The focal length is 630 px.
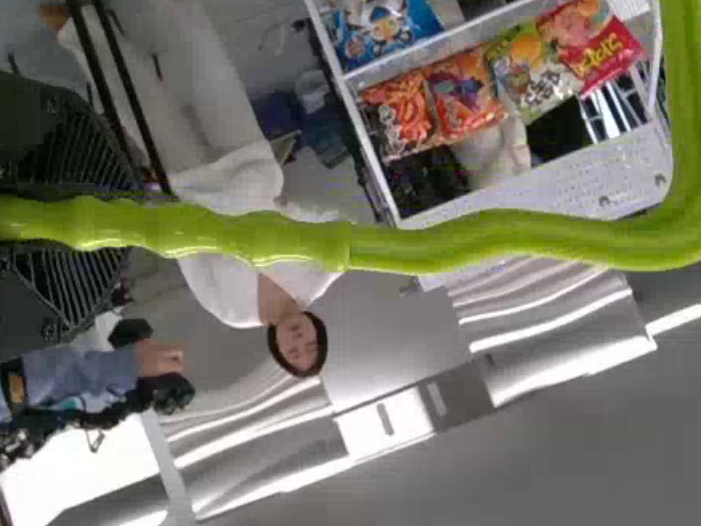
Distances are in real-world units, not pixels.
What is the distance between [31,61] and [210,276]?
1358 millimetres

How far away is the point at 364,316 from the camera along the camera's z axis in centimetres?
398.2

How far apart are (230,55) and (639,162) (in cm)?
236.7

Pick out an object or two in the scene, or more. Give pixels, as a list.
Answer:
- green handle (278, 239)

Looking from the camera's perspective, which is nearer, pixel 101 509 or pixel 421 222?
pixel 421 222

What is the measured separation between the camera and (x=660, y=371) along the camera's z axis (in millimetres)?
4234

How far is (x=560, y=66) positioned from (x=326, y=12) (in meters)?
0.601

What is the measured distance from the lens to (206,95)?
83.25 inches

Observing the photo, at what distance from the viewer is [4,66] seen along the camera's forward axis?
255.1cm

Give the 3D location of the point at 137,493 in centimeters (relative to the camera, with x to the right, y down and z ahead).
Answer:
(-176.3, 189.6, 525.4)

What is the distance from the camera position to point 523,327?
147.17 inches

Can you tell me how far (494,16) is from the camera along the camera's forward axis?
136.5cm

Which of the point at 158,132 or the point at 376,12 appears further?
the point at 158,132

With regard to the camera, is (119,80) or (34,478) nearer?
(119,80)

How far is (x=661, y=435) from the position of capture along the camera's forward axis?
3.361m

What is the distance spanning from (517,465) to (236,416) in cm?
164.3

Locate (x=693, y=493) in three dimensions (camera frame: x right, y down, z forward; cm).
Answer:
(143.5, 96.1, 275.8)

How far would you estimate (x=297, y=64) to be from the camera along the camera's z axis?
12.346 ft
